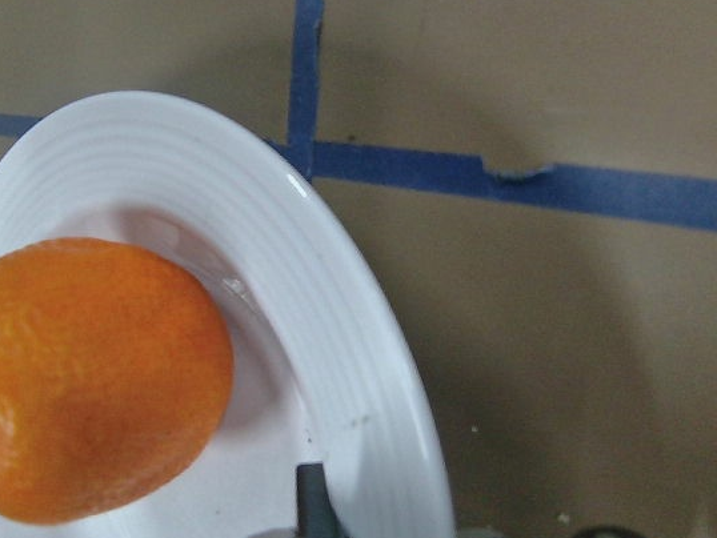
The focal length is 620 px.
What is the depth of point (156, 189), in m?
0.16
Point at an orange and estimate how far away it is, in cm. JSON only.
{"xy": [79, 357], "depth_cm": 14.2}
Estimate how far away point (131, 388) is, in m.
0.15
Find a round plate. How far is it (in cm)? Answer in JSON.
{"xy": [144, 168], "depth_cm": 15.9}
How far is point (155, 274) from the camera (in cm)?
16.1
